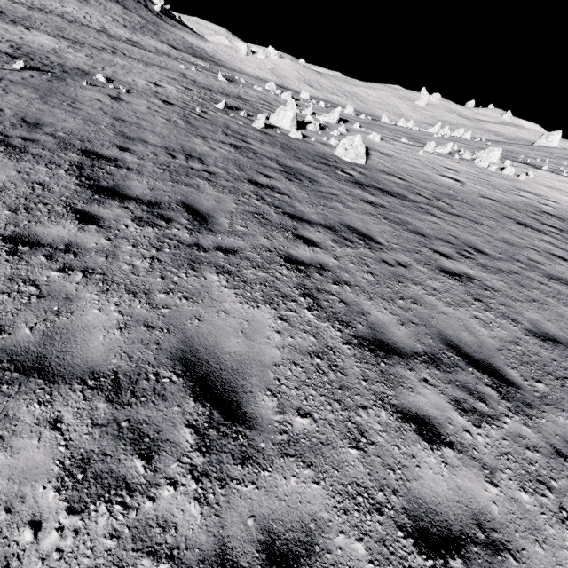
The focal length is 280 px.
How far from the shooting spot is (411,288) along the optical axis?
229 inches

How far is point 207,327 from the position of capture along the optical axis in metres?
3.57

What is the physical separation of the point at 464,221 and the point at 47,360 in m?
12.8

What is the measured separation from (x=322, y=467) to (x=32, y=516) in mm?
2169

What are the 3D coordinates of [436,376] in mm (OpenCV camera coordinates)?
(2136, 1302, 3986)

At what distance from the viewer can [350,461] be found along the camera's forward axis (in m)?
2.74

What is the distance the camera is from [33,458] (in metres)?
2.13

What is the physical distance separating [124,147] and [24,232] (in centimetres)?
493

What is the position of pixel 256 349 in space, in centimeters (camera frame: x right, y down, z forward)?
(-35, 81, 352)

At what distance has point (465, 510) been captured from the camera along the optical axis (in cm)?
267

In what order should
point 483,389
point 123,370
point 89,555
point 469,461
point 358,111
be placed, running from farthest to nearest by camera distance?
point 358,111, point 483,389, point 469,461, point 123,370, point 89,555

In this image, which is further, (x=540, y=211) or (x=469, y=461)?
(x=540, y=211)

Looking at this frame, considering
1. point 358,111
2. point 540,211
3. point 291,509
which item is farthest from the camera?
point 358,111

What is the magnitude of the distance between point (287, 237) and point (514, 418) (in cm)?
474

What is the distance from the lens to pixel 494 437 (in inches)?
135

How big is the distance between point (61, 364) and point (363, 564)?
3.12m

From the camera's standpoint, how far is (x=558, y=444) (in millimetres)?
3617

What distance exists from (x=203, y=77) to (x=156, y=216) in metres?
31.3

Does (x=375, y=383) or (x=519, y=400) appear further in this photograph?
(x=519, y=400)

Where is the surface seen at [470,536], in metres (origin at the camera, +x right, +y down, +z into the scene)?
(1.65, 2.23, 2.51)

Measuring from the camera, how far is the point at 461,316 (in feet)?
18.0

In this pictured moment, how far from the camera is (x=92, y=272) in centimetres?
380

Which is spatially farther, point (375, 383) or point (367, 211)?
point (367, 211)
